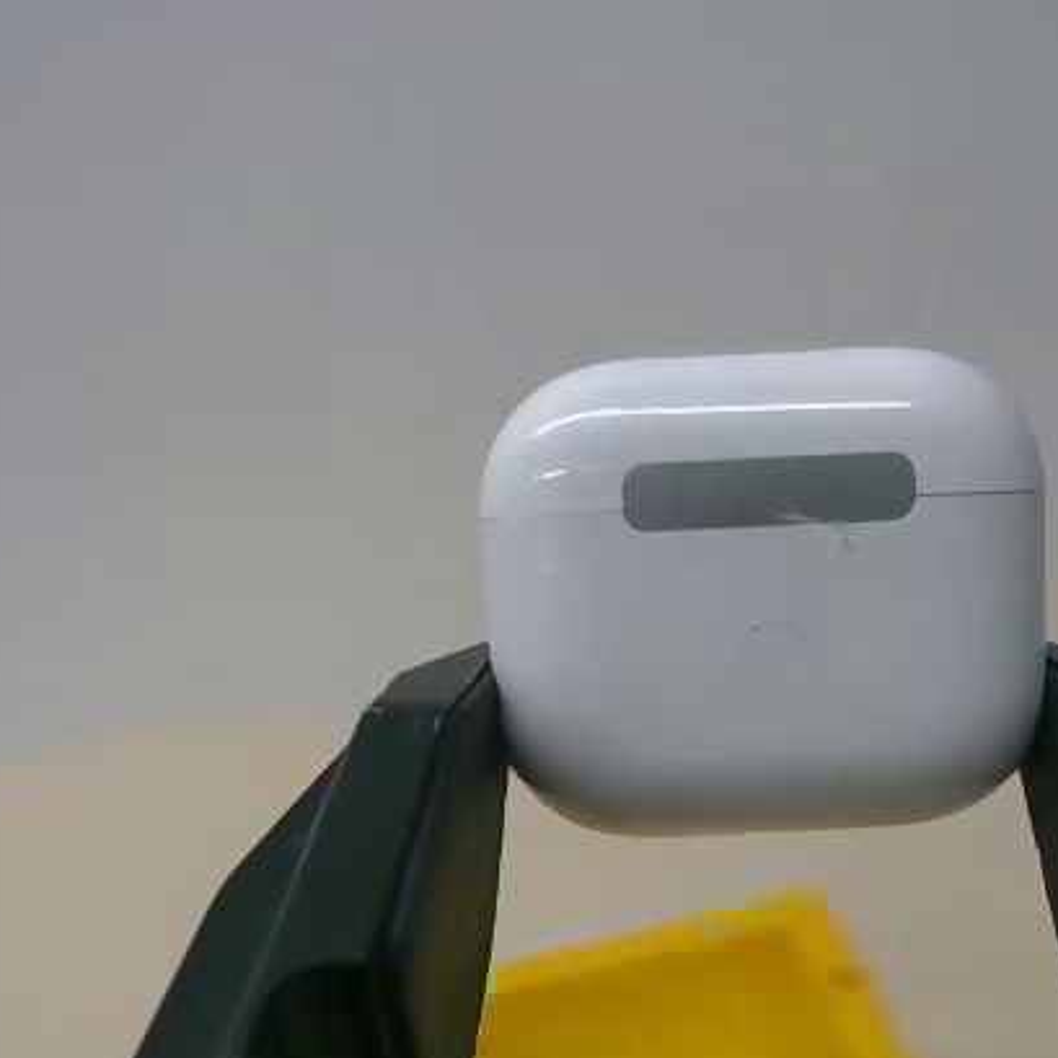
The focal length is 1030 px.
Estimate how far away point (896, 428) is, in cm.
8.5
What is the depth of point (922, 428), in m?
0.085
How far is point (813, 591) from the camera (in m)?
0.085
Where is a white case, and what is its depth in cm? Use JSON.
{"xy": [761, 562], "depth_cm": 8.5}
